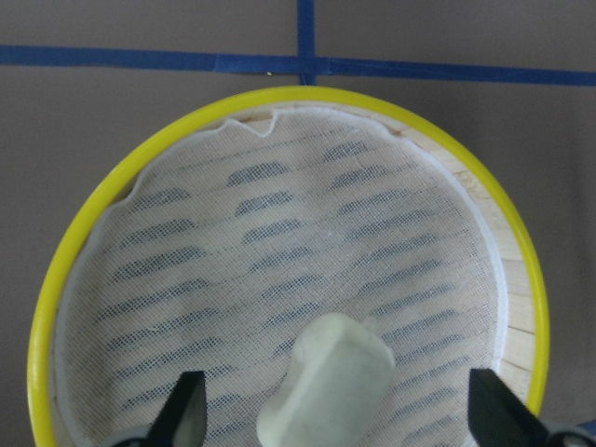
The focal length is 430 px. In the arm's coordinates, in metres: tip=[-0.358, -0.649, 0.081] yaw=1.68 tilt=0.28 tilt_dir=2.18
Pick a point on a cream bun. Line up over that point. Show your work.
Cream bun: pixel (326, 372)
Spot straight below the gripper: (301, 347)
Gap right in the picture ≈ 0.011 m
Gap up in the picture ≈ -0.011 m
Picture right, in the arm's axes = (cos(yaw), sin(yaw)) = (cos(1.68), sin(1.68)) = (-0.109, 0.994)
Picture up, in the arm's axes = (-sin(yaw), cos(yaw)) = (-0.994, -0.109)
Move = gap right × picture right + gap up × picture up = 0.011 × (-0.109, 0.994) + (-0.011) × (-0.994, -0.109) = (0.010, 0.012) m
New position = tip + move = (-0.358, -0.649) + (0.010, 0.012) = (-0.348, -0.637) m
Distance to move = √(0.010² + 0.012²) = 0.016 m
Lined up before the move (within 0.02 m)? 0.016 < 0.02, so yes
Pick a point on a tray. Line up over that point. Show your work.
Tray: pixel (298, 93)
Spot straight below the gripper: (301, 347)
Gap right in the picture ≈ -0.008 m
Gap up in the picture ≈ 0.114 m
Picture right, in the arm's axes = (cos(yaw), sin(yaw)) = (cos(1.68), sin(1.68)) = (-0.109, 0.994)
Picture up, in the arm's axes = (-sin(yaw), cos(yaw)) = (-0.994, -0.109)
Move = gap right × picture right + gap up × picture up = -0.008 × (-0.109, 0.994) + 0.114 × (-0.994, -0.109) = (-0.112, -0.020) m
New position = tip + move = (-0.358, -0.649) + (-0.112, -0.020) = (-0.470, -0.669) m
Distance to move = √((-0.112)² + (-0.020)²) = 0.114 m
Lined up before the move (within 0.02 m)? 0.114 ≥ 0.02, so no
